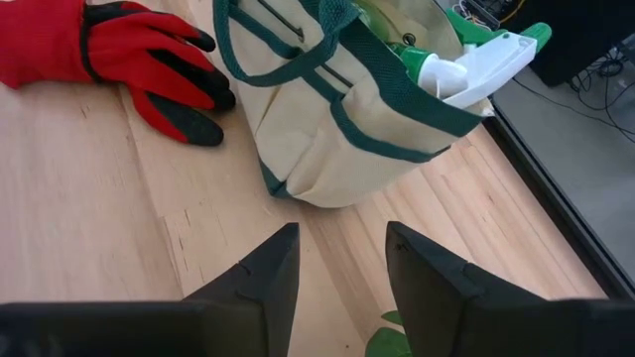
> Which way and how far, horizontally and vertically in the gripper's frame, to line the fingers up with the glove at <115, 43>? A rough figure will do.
Go 17 cm left and 7 cm up.
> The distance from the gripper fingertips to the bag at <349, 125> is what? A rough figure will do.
Around 11 cm, I'd say.
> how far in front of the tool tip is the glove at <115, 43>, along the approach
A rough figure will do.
About 18 cm.
